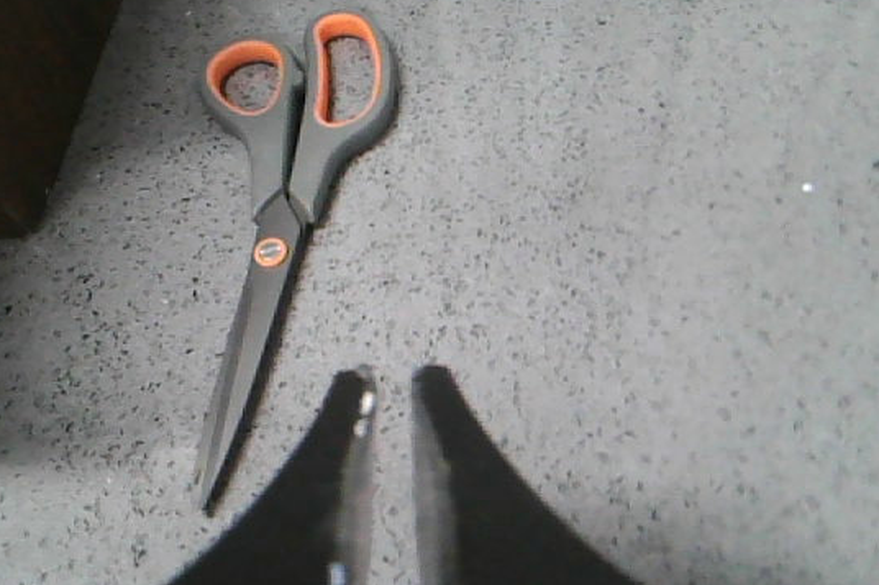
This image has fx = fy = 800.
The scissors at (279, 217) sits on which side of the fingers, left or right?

left

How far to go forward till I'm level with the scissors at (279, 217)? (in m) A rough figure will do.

0.16 meters

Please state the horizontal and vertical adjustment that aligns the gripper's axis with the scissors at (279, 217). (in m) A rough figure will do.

left: 0.04 meters, then down: 0.03 meters

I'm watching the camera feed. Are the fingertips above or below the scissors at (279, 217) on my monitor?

below

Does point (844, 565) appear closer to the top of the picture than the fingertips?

no

